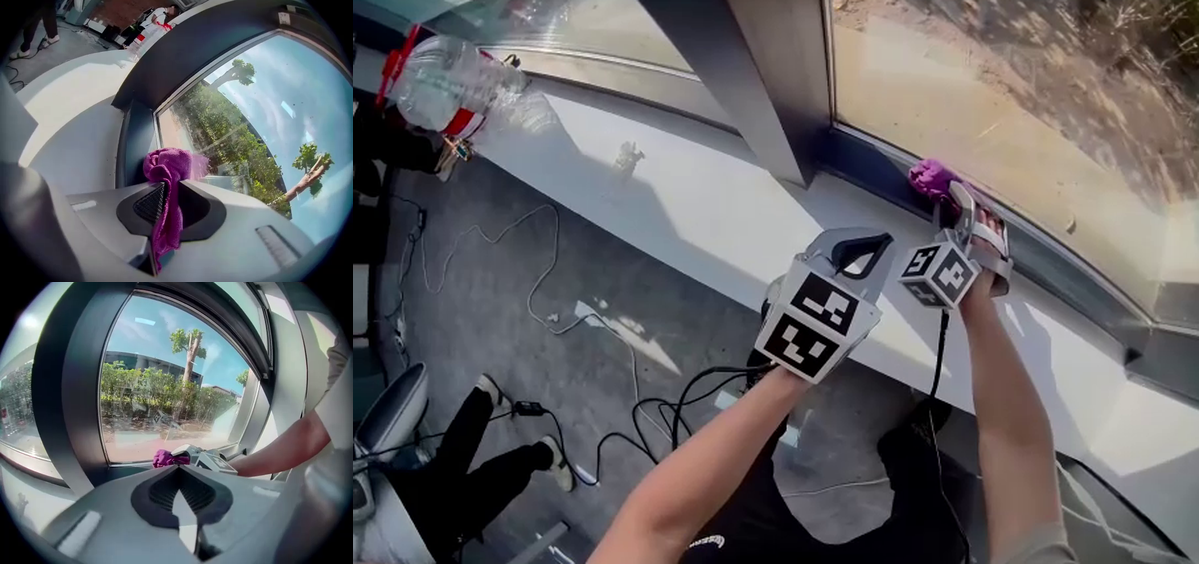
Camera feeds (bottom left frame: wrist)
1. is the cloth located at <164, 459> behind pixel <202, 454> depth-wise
yes
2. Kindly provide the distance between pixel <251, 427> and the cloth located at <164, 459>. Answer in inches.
27.6
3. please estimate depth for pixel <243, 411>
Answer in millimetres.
627
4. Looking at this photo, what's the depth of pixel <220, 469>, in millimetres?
123
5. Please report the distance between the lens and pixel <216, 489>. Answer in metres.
0.052
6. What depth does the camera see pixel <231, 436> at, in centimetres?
74.1
